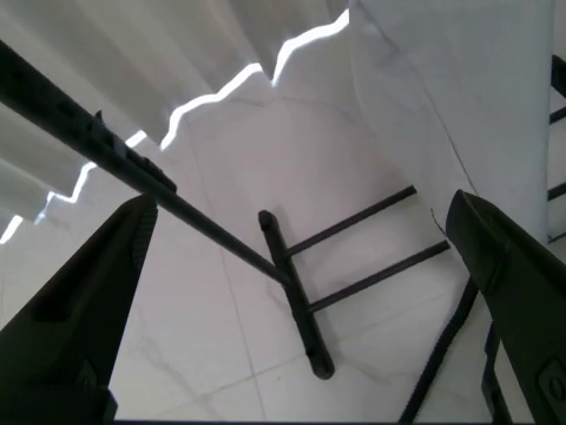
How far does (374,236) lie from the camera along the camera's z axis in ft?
2.764

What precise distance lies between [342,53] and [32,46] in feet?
2.587

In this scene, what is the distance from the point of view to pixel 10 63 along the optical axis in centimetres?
31.0

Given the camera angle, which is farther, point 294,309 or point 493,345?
point 294,309

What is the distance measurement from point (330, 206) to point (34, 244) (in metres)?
1.037

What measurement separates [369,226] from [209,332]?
0.452 metres

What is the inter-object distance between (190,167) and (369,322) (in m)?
0.681

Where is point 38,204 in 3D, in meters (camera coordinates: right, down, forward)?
(-0.851, -0.026, 1.287)

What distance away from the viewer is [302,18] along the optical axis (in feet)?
3.596

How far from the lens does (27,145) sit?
3.708 feet

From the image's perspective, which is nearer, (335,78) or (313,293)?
(313,293)

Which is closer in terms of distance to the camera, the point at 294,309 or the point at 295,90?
the point at 294,309

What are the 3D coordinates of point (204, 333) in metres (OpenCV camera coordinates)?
(-0.188, 0.290, 0.905)

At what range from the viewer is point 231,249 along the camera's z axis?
24.57 inches

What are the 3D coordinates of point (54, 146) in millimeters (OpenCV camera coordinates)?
(-727, -208, 1182)

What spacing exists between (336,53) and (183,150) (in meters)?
0.536

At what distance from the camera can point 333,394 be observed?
0.749 meters

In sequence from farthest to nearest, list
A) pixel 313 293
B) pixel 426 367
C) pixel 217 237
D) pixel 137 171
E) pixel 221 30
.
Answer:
pixel 221 30, pixel 313 293, pixel 426 367, pixel 217 237, pixel 137 171

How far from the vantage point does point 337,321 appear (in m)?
0.799

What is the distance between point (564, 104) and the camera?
31.97 inches

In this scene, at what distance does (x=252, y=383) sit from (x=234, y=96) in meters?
0.814

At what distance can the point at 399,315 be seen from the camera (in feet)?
2.493

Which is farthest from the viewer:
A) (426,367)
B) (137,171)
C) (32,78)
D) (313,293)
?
(313,293)
